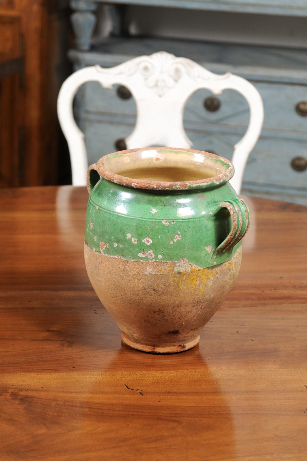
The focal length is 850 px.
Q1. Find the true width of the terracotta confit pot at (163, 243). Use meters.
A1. 0.276

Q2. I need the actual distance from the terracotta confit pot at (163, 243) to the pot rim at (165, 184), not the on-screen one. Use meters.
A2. 0.078

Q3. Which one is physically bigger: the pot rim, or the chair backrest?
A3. chair backrest

